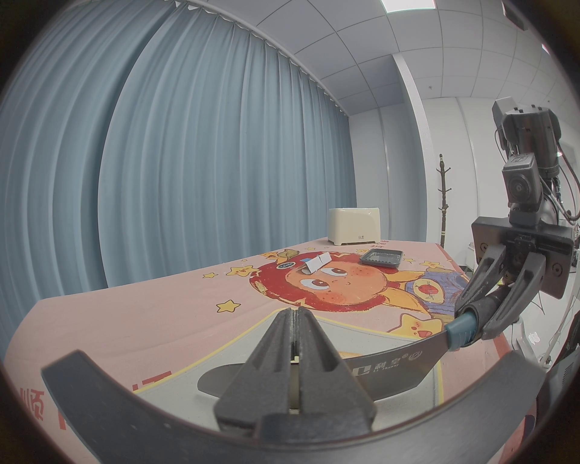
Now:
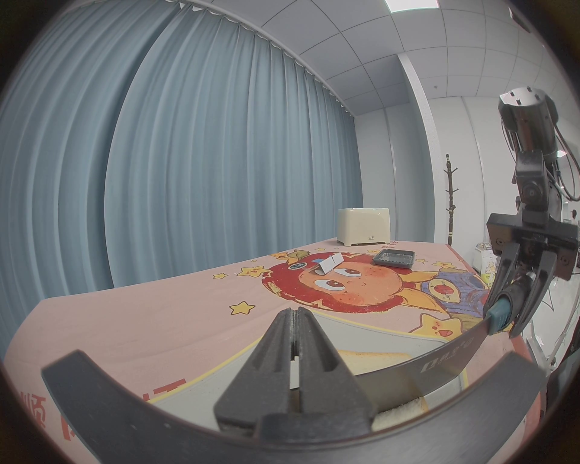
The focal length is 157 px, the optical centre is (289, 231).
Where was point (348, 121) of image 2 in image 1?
[342, 120]
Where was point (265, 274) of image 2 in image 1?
[254, 273]
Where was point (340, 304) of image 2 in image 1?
[322, 303]
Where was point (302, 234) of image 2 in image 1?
[295, 233]
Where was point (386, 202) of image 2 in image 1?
[379, 201]
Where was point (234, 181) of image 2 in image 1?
[226, 181]
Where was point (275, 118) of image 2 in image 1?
[268, 117]
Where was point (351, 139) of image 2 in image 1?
[345, 138]
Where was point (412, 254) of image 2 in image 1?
[401, 253]
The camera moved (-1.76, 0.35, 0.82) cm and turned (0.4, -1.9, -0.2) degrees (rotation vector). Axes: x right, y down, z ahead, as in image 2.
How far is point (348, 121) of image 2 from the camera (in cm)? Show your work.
Same point in image 1: (342, 120)
Lens distortion: too large to triangulate
Estimated depth ≈ 237.2 cm
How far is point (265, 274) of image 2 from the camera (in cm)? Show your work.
Same point in image 1: (254, 273)
Lens distortion: small
With the camera's turn undone = (254, 273) rotated by (-0.4, 1.9, 0.2) degrees = (259, 274)
Shift in x = 259 - 265 = -6 px, too small to triangulate
Estimated depth ≈ 35.8 cm
